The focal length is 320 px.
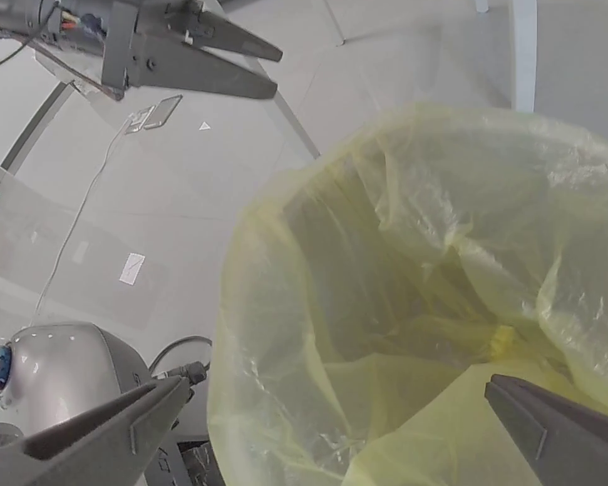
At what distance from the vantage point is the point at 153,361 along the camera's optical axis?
508 mm

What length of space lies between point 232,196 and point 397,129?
0.476 metres

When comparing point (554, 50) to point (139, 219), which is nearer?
point (554, 50)

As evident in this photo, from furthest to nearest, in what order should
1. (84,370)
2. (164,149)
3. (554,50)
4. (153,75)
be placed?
(164,149) → (554,50) → (84,370) → (153,75)

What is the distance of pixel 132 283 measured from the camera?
63.0 centimetres

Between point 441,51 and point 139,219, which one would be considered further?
point 139,219

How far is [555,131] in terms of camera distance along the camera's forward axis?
0.112 meters

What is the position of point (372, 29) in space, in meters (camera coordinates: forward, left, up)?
(0.642, -0.151, 0.486)

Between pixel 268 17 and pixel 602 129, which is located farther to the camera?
pixel 268 17

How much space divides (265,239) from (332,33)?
2.245ft

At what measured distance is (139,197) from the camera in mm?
769

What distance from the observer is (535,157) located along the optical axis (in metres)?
0.121

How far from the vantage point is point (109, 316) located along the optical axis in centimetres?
62.6

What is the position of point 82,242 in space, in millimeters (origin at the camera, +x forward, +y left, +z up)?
(828, 623, -5)

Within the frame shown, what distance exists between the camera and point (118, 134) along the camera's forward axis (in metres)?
1.055

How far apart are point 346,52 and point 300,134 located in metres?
0.319

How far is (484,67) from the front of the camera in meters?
0.443

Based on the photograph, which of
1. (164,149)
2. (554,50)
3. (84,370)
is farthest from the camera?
(164,149)

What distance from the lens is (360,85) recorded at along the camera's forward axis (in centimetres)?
57.0

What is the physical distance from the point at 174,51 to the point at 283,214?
0.340 ft

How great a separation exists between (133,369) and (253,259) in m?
0.204

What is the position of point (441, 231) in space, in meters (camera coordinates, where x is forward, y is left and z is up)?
(0.172, -0.076, 0.006)
